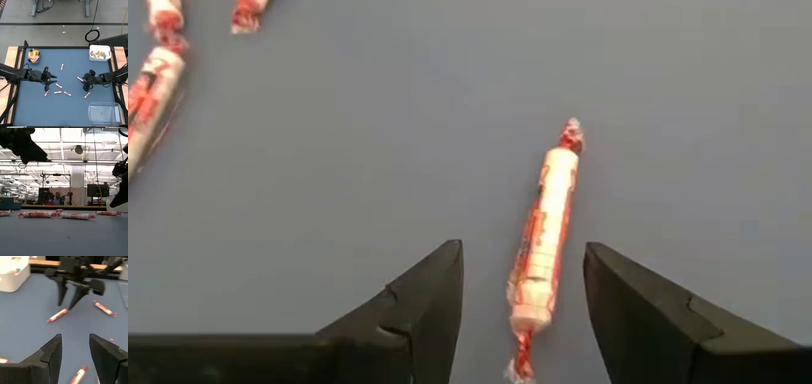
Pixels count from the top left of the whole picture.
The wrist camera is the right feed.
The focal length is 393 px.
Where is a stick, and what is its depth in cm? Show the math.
Pixel: (538, 241)
Endpoints: (519, 248), (561, 256)
Apparent size = sqrt((561 - 519)^2 + (256 - 248)^2) = 43 px
True size ≈ 1.5 cm
Distance = focal length * true size / apparent size = 393 * 1.5 / 43 = 13.7 cm
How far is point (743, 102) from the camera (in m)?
0.163
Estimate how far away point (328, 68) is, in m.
0.180
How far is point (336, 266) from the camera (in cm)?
14.0
